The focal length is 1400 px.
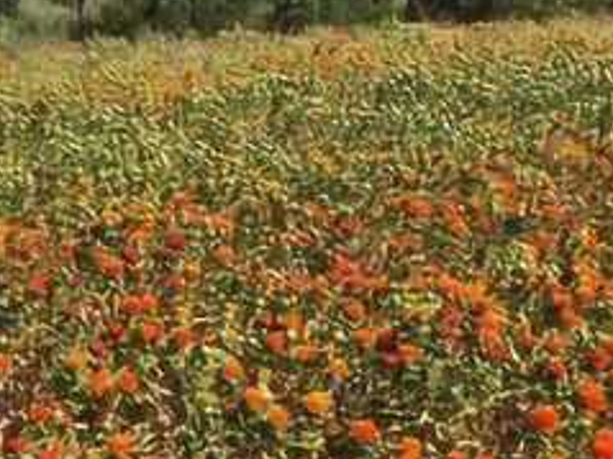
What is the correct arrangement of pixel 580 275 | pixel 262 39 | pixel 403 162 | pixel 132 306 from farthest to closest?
pixel 262 39 → pixel 403 162 → pixel 580 275 → pixel 132 306

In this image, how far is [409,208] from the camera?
4.98 metres

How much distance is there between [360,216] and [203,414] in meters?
2.38

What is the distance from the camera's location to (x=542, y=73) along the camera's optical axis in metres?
11.5

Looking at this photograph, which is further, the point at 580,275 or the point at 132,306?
the point at 580,275

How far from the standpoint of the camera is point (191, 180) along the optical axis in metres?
6.11

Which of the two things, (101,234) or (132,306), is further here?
(101,234)

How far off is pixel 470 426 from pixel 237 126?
4897 millimetres

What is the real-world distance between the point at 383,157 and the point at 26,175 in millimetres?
1722

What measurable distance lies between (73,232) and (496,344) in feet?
6.45

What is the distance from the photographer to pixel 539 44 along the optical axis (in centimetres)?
1619

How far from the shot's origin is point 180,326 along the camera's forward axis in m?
3.63

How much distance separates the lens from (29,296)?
14.0 ft

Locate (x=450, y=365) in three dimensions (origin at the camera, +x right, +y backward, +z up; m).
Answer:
(0.35, -3.53, -0.33)

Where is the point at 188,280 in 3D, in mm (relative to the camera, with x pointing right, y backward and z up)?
(-358, -4253, -156)

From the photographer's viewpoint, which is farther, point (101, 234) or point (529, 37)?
point (529, 37)

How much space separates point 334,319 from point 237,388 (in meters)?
0.65

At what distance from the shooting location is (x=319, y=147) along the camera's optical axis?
7423mm

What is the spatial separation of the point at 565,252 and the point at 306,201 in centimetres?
112

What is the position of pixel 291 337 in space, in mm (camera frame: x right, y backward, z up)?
(-41, -3574, -273)

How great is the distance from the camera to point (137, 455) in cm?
328

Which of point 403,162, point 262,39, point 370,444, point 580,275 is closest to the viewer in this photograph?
point 370,444

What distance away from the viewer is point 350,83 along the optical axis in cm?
1152
